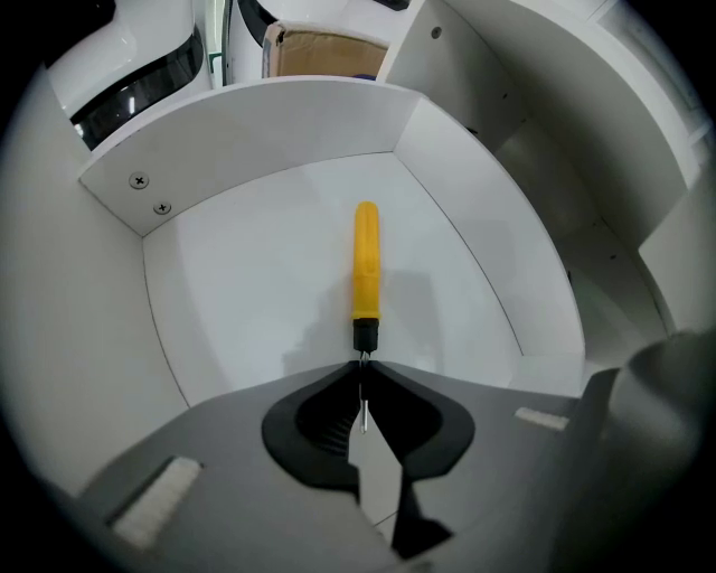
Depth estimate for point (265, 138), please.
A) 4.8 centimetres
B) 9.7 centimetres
B

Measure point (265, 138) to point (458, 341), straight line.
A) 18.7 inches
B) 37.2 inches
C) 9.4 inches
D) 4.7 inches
C

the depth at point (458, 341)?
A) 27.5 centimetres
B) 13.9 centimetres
B

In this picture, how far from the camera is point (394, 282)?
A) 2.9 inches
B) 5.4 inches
B

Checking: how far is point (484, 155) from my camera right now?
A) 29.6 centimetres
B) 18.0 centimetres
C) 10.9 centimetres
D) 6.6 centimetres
C

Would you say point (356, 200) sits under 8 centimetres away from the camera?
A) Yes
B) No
B

